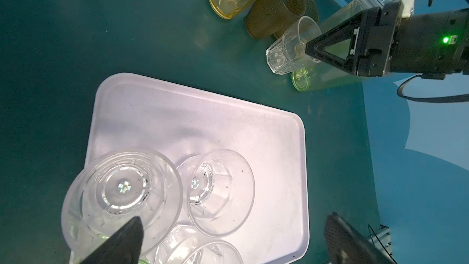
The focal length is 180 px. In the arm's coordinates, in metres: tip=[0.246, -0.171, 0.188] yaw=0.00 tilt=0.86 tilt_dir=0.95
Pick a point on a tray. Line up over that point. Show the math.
Tray: at (177, 119)
Where the gripper would land: (177, 194)
Gap right in the image ~ 0.021 m
Gap up in the image ~ 0.080 m
Image right, in the arm's axes = (cos(yaw), sin(yaw)) = (cos(0.00), sin(0.00)) = (1.000, 0.000)
Image up, in the arm's axes = (-sin(yaw), cos(yaw)) = (0.000, 1.000)
Move = gap right * image right + gap up * image up = 0.021 * (1.000, 0.000) + 0.080 * (0.000, 1.000) = (0.021, 0.080) m
Target = tip + move = (0.246, -0.171) + (0.021, 0.080) = (0.267, -0.091) m
Length of the move = sqrt(0.021**2 + 0.080**2) = 0.083 m
Lined up before the move (within 0.02 m)? 0.083 >= 0.02, so no
